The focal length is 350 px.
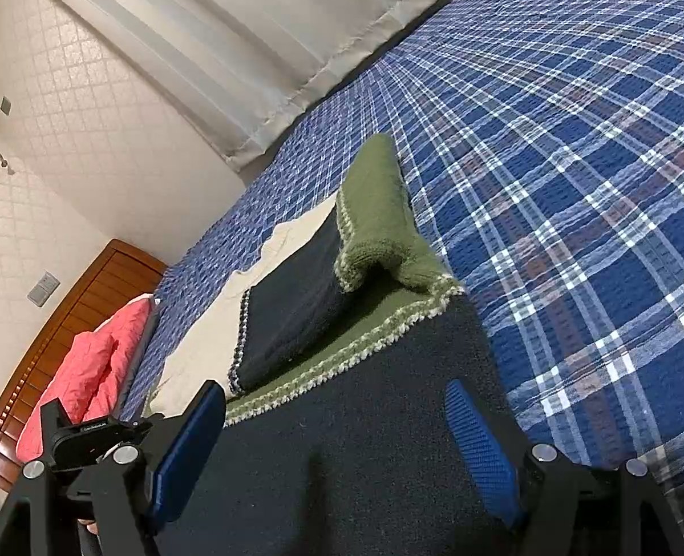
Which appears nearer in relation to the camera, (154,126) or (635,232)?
(635,232)

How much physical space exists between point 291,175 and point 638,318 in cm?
61.9

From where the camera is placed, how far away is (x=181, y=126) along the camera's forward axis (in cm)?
118.4

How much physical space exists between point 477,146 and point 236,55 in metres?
1.079

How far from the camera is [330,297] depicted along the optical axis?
19.8cm

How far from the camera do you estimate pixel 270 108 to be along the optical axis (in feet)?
3.600

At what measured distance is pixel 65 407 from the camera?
2.108 ft

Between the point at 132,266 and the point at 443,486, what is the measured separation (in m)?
1.709

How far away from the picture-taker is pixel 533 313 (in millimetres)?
117

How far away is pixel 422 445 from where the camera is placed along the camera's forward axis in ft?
0.371

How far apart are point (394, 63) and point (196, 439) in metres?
0.846

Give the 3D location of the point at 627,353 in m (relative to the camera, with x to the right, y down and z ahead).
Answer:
(0.086, 0.022, 0.079)

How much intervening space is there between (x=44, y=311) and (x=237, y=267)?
119.8 cm

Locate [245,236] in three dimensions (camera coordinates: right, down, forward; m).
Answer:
(-0.182, -0.079, 0.655)

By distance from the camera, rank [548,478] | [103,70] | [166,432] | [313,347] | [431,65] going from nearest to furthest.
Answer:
[548,478], [166,432], [313,347], [431,65], [103,70]

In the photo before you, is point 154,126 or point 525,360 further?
point 154,126

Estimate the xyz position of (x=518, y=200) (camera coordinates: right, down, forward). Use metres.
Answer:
(0.087, -0.039, 0.159)

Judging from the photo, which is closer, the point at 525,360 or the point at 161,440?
the point at 161,440

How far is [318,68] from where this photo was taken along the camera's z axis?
3.209 feet

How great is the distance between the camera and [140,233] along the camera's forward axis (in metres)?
1.499

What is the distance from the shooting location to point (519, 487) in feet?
0.198

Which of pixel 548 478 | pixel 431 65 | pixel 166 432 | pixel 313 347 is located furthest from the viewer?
pixel 431 65

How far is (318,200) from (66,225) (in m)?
1.594
